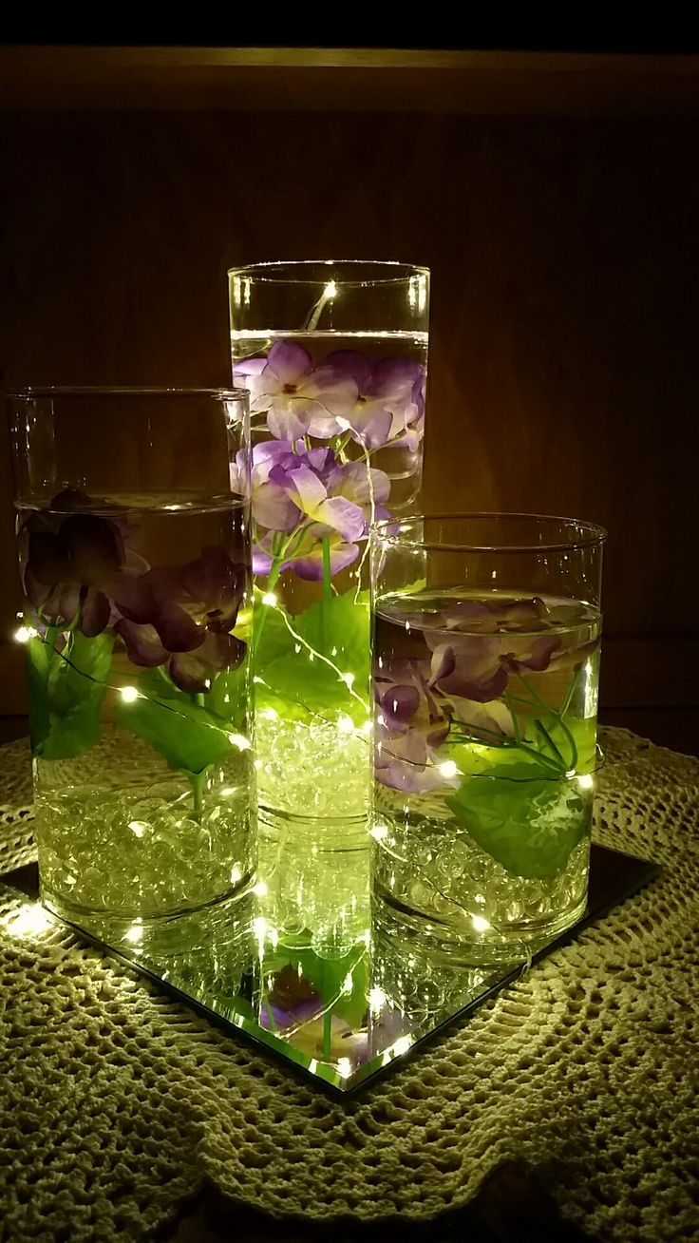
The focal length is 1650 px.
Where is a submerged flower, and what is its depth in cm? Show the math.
Pixel: (496, 644)
Edges: (433, 657), (595, 644)
Size in the image = sqrt((595 - 433)**2 + (657 - 644)**2) = 163 px
Physical size ~ 5.9 cm
Distance = focal length * physical size / size in the image = 1650 * 5.9 / 163 = 59.7 cm
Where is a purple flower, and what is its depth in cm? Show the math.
Pixel: (189, 621)
Edges: (154, 666), (226, 552)
Size in the image = sqrt((226 - 154)**2 + (666 - 552)**2) = 135 px
Physical size ~ 5.0 cm
Distance = focal length * physical size / size in the image = 1650 * 5.0 / 135 = 61.1 cm
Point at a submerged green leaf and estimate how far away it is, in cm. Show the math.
Pixel: (315, 659)
Edges: (274, 707), (368, 601)
Size in the image = sqrt((368 - 274)**2 + (707 - 601)**2) = 142 px
Physical size ~ 6.1 cm
Distance = focal length * physical size / size in the image = 1650 * 6.1 / 142 = 70.9 cm
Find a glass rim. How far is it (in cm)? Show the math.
Pixel: (561, 545)
Edges: (370, 529), (606, 535)
Size in the image = sqrt((606 - 370)**2 + (535 - 529)**2) = 236 px
Physical size ~ 9.1 cm
Distance = focal length * physical size / size in the image = 1650 * 9.1 / 236 = 63.6 cm
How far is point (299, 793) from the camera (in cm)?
73.1
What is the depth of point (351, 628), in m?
0.712
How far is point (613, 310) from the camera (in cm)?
87.9
